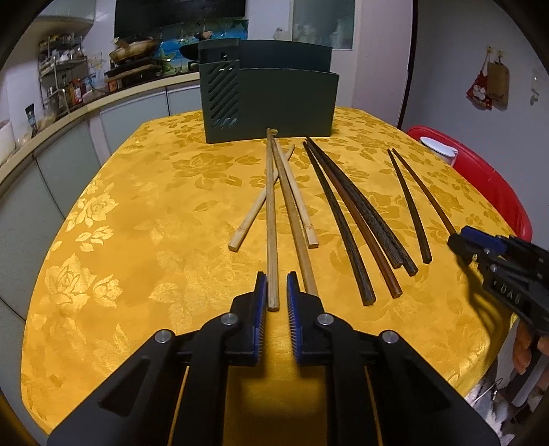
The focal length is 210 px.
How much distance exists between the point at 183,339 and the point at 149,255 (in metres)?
0.10

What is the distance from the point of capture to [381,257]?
0.14 m

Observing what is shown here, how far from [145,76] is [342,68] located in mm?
966

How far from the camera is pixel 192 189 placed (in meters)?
0.20

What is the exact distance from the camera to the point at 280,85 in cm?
25.2

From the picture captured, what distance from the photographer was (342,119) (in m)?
0.43

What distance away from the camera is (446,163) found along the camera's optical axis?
314 mm

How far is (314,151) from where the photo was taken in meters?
0.27

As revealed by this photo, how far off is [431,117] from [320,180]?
2122 millimetres

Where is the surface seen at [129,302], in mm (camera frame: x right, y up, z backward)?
(-97, -50, -112)

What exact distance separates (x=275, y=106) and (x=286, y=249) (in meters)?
0.23

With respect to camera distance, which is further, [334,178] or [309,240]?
[334,178]

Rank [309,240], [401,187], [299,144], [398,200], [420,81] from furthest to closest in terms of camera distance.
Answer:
[420,81], [299,144], [401,187], [398,200], [309,240]

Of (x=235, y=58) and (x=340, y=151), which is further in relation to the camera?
(x=340, y=151)

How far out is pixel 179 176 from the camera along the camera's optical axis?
0.22 metres

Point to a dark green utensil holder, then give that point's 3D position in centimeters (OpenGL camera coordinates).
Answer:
[268, 100], at (-0.8, 18.4, -26.5)

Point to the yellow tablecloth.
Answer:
(137, 213)

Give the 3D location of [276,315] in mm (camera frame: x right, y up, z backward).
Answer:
(2, -51, -115)

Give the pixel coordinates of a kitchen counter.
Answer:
(70,117)

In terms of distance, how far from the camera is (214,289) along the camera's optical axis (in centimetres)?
12.6
